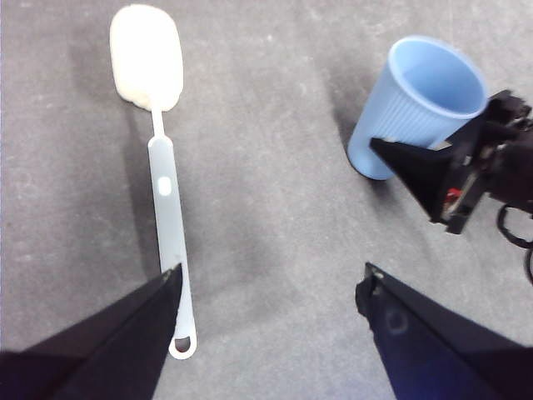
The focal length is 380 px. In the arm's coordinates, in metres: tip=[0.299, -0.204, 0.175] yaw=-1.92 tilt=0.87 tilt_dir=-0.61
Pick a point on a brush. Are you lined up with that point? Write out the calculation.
Brush: pixel (166, 209)
Where the gripper would land if lowered straight down: (206, 338)
Offset right in the picture ≈ -0.040 m
Offset up in the picture ≈ 0.087 m
Picture right, in the arm's axes = (cos(yaw), sin(yaw)) = (cos(-1.92), sin(-1.92)) = (-0.342, -0.940)
Picture up, in the arm's axes = (-sin(yaw), cos(yaw)) = (0.940, -0.342)
Move = offset right * picture right + offset up * picture up = -0.040 * (-0.342, -0.940) + 0.087 * (0.940, -0.342) = (0.095, 0.008) m
Goal = tip + move = (0.299, -0.204) + (0.095, 0.008) = (0.394, -0.196) m
Distance to move = sqrt(0.095^2 + 0.008^2) = 0.095 m
Lined up (within 0.02 m)? 0.095 >= 0.02, so no
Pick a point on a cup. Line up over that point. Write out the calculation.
Cup: pixel (417, 100)
Where the gripper would land if lowered straight down: (206, 338)
Offset right in the picture ≈ 0.124 m
Offset up in the picture ≈ 0.154 m
Picture right, in the arm's axes = (cos(yaw), sin(yaw)) = (cos(-1.92), sin(-1.92)) = (-0.342, -0.940)
Picture up, in the arm's axes = (-sin(yaw), cos(yaw)) = (0.940, -0.342)
Move = offset right * picture right + offset up * picture up = 0.124 * (-0.342, -0.940) + 0.154 * (0.940, -0.342) = (0.102, -0.169) m
Goal = tip + move = (0.299, -0.204) + (0.102, -0.169) = (0.401, -0.373) m
Distance to move = sqrt(0.102^2 + (-0.169)^2) = 0.197 m
Lined up already (within 0.02 m)? 0.197 >= 0.02, so no
